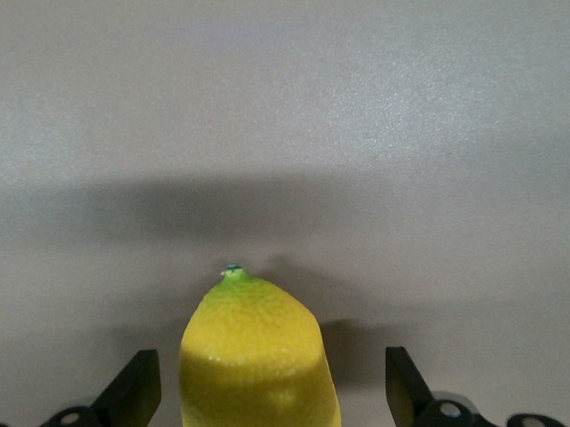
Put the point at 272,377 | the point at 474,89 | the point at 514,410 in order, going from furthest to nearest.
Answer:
the point at 514,410
the point at 474,89
the point at 272,377

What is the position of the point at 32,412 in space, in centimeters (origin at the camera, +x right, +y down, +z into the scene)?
(-12.5, 9.8, 19.3)

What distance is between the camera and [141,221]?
6.93 inches

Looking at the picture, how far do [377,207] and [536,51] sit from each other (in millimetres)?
93

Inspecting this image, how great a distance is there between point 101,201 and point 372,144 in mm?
123

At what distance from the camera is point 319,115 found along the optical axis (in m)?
0.17

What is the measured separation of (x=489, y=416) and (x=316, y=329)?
107mm

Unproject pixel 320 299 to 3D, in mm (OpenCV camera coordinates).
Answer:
(17, 39, 177)

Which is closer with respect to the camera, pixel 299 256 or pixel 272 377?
pixel 272 377

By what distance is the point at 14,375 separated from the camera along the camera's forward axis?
0.626 ft

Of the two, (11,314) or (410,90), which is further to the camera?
(11,314)

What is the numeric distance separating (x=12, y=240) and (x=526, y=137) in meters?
0.23

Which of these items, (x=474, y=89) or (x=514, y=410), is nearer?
(x=474, y=89)

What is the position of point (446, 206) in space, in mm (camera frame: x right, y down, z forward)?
(71, -3, 167)

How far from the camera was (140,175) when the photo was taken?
17.3 centimetres

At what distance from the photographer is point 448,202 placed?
0.548 feet

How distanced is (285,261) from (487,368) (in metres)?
0.11

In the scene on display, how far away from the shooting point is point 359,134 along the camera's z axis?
16.5 cm

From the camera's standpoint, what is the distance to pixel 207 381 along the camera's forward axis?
131mm

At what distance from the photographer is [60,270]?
0.18m

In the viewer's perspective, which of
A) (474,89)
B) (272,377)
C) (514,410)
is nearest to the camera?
(272,377)

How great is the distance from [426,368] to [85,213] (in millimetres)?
174

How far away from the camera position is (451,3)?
155 mm
